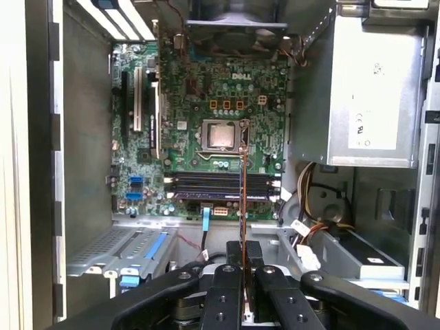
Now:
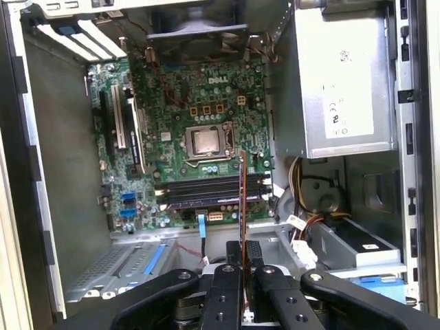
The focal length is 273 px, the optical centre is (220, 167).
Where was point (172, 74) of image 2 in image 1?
[196, 64]
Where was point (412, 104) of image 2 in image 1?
[438, 126]
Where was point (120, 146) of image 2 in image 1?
[135, 129]
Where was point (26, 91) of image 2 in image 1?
[58, 59]
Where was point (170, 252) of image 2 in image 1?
[171, 241]
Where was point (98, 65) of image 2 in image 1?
[124, 45]
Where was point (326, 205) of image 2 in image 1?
[330, 215]
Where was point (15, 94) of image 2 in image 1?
[47, 60]
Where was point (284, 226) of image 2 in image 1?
[286, 230]
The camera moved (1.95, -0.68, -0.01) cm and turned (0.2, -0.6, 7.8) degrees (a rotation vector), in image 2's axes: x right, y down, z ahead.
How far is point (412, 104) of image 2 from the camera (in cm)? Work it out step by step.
Match in image 1: (438, 126)
Lens distortion: small
Without the rotation = (438, 126) rotated by (-0.2, 0.6, -7.8) degrees = (435, 97)
Parallax in x = 435 - 412 = 23 px
Pixels from centre = 435 - 220 = 215 px
Depth = (focal length · move right - pixels from centre · move ahead) / parallax = (273 · 1.95 - 215 · (-0.01)) / 23 = (532.35 - (-2.15)) / 23 = 534.5 / 23 = 23.2 cm
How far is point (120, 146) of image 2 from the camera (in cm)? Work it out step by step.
Match in image 1: (135, 129)
Lens distortion: small
Without the rotation = (135, 129) rotated by (-0.2, 0.6, -7.8) degrees = (134, 142)
Parallax in x = 134 - 120 = 14 px
Pixels from centre = 134 - 220 = -86 px
Depth = (focal length · move right - pixels from centre · move ahead) / parallax = (273 · 1.95 - (-86) · (-0.01)) / 14 = (532.35 - 0.86) / 14 = 531.49 / 14 = 38.0 cm
